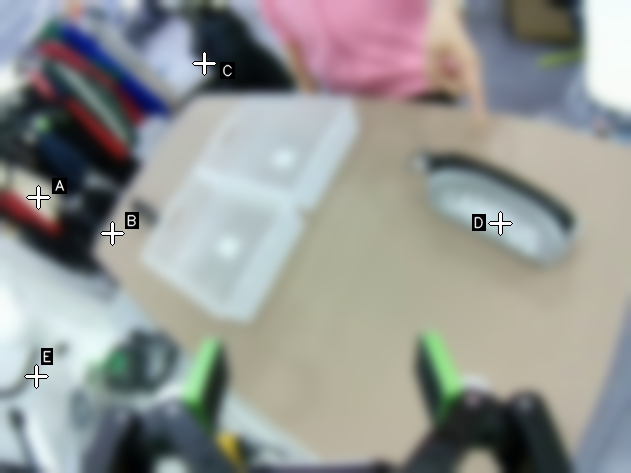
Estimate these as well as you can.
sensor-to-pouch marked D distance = 0.4 meters
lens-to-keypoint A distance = 1.5 meters
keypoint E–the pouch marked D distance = 2.5 meters
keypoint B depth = 0.9 meters
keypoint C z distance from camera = 2.1 meters
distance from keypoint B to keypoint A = 1.1 meters
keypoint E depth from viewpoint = 1.6 meters
